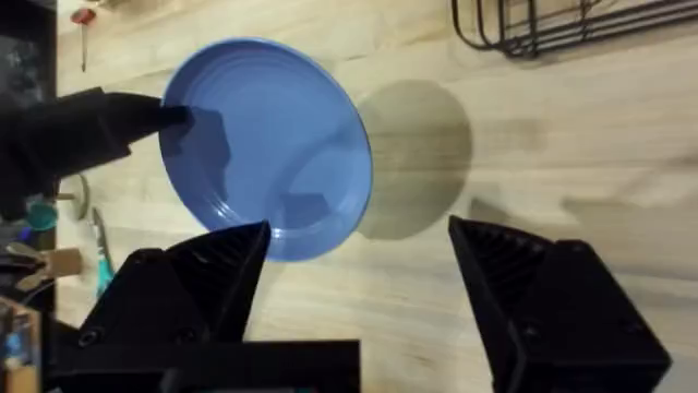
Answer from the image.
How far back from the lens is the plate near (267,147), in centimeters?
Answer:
32.3 centimeters
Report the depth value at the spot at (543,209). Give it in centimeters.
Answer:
35.9 centimeters
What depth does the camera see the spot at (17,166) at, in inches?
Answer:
9.3 inches
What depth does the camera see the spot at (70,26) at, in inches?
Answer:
34.5 inches
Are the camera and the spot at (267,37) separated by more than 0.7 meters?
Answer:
no
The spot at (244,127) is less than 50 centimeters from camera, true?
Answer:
yes
